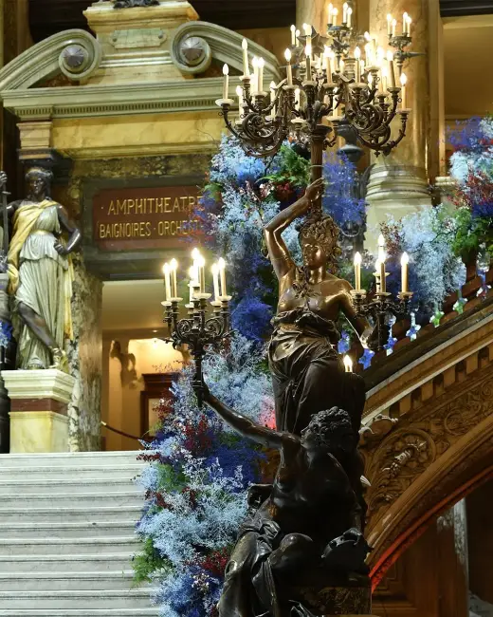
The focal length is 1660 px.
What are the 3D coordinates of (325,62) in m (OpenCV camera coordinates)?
(0.53, -1.64, 11.08)

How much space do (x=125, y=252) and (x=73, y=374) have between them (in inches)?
60.9

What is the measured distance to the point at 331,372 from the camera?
9828 millimetres

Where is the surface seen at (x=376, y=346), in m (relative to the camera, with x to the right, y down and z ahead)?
(0.81, 0.24, 10.27)

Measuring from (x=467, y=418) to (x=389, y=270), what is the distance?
189 centimetres

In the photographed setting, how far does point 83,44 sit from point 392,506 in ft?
26.4

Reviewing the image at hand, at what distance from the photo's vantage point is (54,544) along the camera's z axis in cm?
1388

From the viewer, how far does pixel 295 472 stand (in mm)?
9062

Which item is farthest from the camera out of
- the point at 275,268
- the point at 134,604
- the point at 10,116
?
the point at 10,116

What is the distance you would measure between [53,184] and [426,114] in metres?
4.48

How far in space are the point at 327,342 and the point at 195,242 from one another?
14.3 feet

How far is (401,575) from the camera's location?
16344mm

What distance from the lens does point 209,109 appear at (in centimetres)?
1858

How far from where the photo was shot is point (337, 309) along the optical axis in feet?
34.9

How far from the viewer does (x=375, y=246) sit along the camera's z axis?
1634 centimetres

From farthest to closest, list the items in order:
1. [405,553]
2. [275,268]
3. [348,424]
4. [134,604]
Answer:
1. [405,553]
2. [134,604]
3. [275,268]
4. [348,424]

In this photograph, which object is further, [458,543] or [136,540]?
[458,543]

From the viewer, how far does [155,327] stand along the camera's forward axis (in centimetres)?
2605

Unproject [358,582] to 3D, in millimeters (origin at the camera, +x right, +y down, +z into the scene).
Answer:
(600, 1462, 8867)

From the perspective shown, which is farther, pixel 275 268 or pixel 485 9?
pixel 485 9

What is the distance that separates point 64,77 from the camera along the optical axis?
1908 centimetres

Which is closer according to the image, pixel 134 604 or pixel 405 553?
pixel 134 604

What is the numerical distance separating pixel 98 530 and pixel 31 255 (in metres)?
5.03
